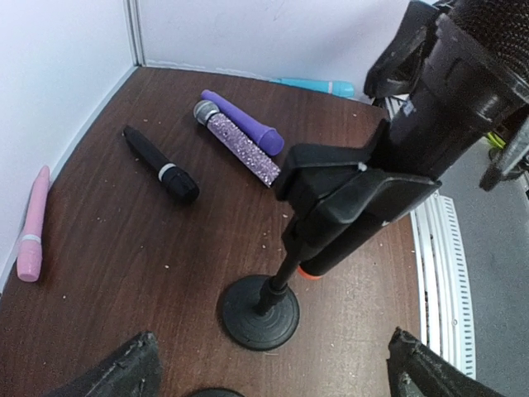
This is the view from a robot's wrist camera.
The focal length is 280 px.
On a round trip from its current spot to the black microphone at pixel x=473, y=84 and back, does the gripper's outbound leg head left in the camera view?
A) no
B) yes
A
In the camera's view, should the gripper head right or left to get from the purple microphone at pixel x=265, y=136 to the pink microphone at pixel x=30, y=250?
A) right
B) left
B
On a mirror-reversed display of this view, which side of the black microphone at pixel x=473, y=84 would the pink microphone at pixel x=30, y=250 show up on, right or left?
A) right
B) left
A
